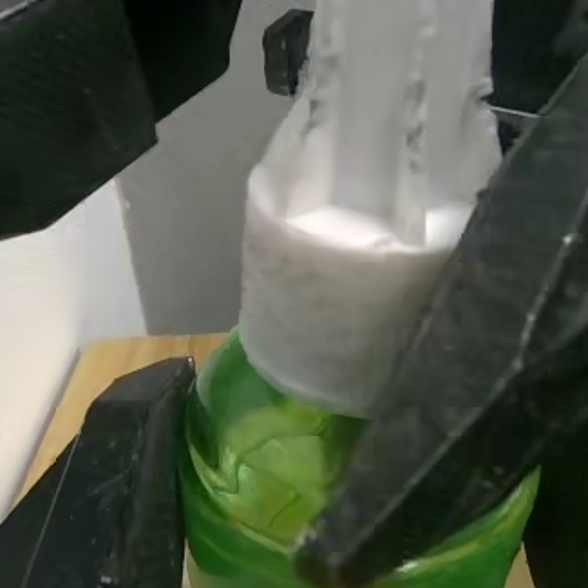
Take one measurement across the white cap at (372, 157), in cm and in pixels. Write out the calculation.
Real size: about 1.8 cm
Opposite edges: (282, 127), (476, 192)
Size in the image = sqrt((476 - 282)^2 + (192 - 127)^2) = 205 px
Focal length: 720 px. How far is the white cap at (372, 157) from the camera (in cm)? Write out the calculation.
Depth = focal length * real size / size in the image = 720 * 1.8 / 205 = 6.3 cm
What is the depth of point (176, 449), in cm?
7.7
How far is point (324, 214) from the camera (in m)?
0.057
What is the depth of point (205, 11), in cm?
10.4
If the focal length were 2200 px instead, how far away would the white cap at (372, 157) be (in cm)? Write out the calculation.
Depth = focal length * real size / size in the image = 2200 * 1.8 / 205 = 19.3 cm
